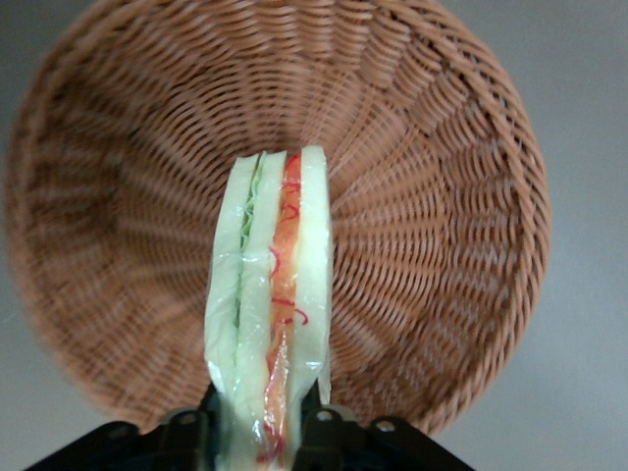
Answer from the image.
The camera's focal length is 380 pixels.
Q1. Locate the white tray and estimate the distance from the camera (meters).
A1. I don't see any white tray in this image.

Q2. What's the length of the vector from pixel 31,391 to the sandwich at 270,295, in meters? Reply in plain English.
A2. About 0.277 m, straight-line.

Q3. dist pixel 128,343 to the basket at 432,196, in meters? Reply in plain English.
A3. It's about 0.216 m.

